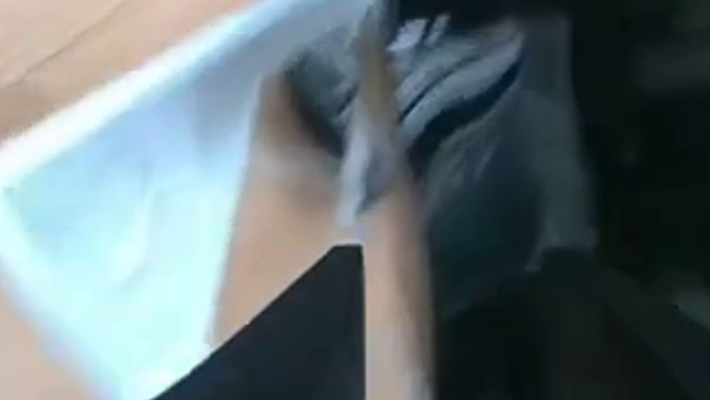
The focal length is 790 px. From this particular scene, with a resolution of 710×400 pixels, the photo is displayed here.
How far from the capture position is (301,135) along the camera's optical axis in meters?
0.31

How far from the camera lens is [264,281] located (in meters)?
0.31

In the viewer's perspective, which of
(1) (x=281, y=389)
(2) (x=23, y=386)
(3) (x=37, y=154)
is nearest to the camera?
(1) (x=281, y=389)

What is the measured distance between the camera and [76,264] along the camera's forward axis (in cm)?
12.8

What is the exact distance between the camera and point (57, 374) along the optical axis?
26.7 centimetres

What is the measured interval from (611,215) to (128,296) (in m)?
0.10

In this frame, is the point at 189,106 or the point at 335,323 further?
the point at 189,106

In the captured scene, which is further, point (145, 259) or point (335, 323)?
point (145, 259)

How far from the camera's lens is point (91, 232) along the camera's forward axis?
131 mm

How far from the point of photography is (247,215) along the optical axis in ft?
0.98

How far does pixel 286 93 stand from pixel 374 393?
130 millimetres

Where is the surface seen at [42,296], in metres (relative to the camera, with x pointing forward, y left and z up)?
(0.118, 0.046, -0.014)

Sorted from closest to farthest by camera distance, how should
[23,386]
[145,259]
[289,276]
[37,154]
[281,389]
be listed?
[281,389] < [37,154] < [145,259] < [23,386] < [289,276]

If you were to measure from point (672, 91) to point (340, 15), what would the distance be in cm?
7.2

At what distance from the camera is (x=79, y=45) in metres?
0.27

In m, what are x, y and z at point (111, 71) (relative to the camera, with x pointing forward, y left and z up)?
(0.271, 0.084, 0.044)

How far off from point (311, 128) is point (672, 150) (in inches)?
6.72

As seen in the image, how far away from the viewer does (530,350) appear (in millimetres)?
138

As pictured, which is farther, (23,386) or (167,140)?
(23,386)

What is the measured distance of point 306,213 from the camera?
314 mm

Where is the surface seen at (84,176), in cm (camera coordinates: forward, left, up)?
(12.6, 4.3, 0.4)

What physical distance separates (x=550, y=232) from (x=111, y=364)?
8.2 cm

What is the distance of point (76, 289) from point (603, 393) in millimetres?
83
